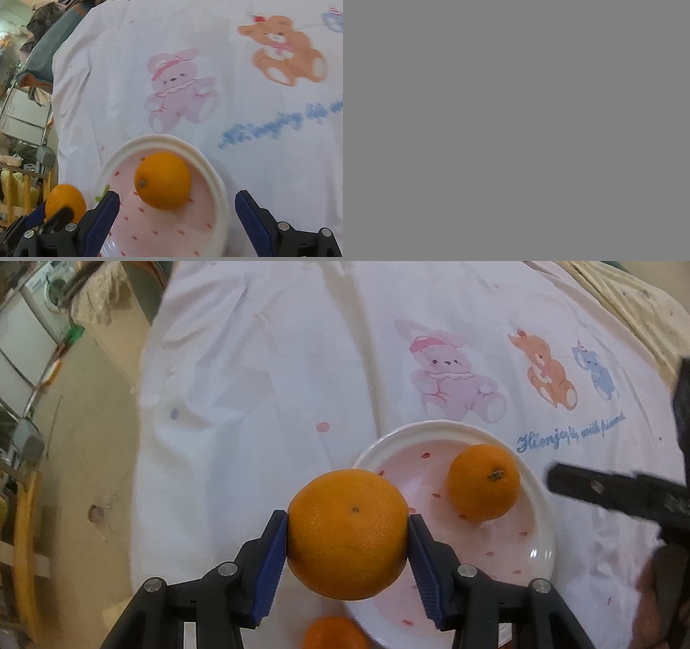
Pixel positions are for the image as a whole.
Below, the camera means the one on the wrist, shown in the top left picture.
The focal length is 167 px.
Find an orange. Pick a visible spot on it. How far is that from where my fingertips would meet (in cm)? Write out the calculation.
Where the fingertips would meet: at (178, 194), depth: about 12.9 cm
Orange: at (163, 180), depth: about 15.4 cm
Forward = object depth - fingertip depth = 15.4 - 12.9 = 2.5 cm
Right of the fingertips: about -1.4 cm
Down from the fingertips: about -0.6 cm
Distance = sqrt(forward^2 + right^2 + down^2) = sqrt(2.5^2 + (-1.4)^2 + (-0.6)^2) = 2.9 cm
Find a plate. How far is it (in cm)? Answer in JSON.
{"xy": [219, 222], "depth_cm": 14.1}
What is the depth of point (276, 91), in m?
0.152
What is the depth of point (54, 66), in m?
0.342
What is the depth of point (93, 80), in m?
0.341
